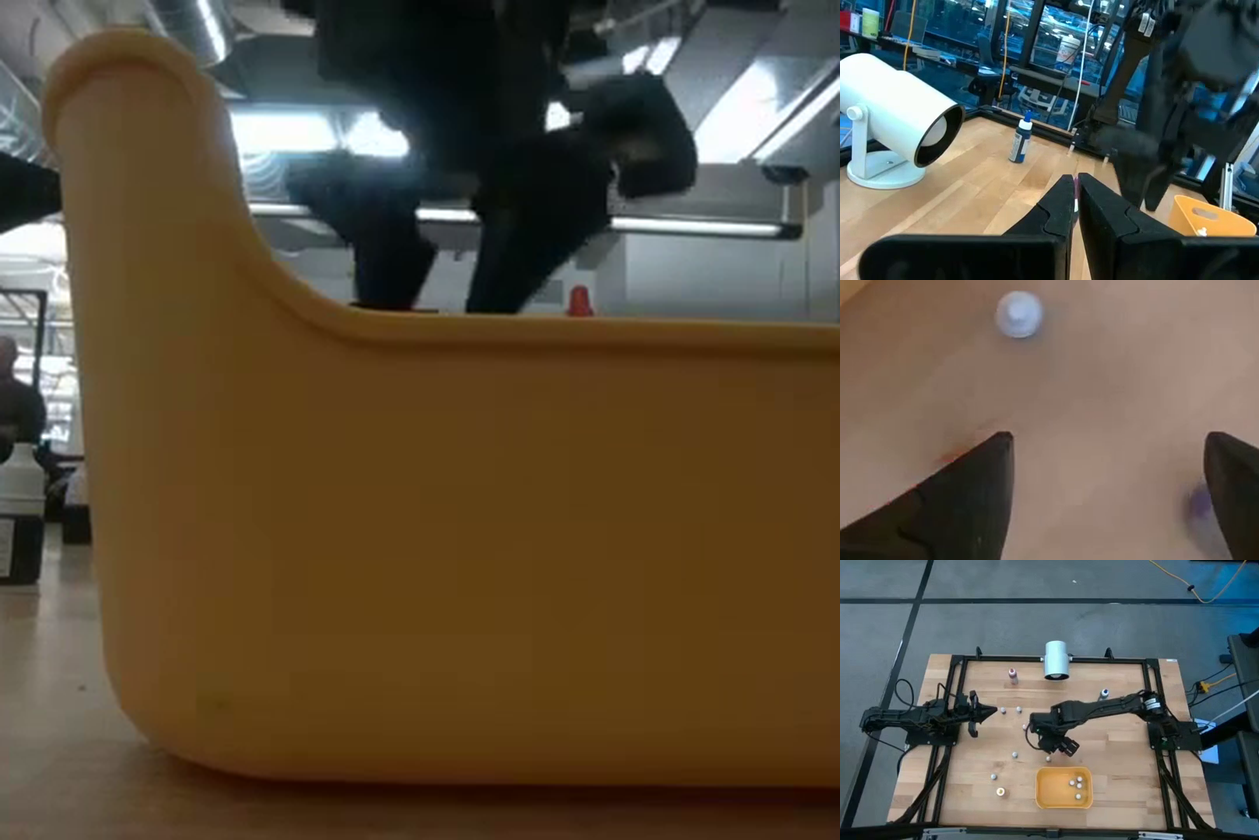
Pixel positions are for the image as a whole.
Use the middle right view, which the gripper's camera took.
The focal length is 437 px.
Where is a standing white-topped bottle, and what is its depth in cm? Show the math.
Position in the image: (1021, 314)
Endpoints: (995, 314), (1042, 314)
Size in pixels = 1042 − 995 = 47 px
Real size ≈ 1.8 cm
Depth = focal length × real size / size in pixels = 437 × 1.8 / 47 = 16.7 cm
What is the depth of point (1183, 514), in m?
0.210
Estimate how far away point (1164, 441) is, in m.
0.206
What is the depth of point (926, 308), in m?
0.192
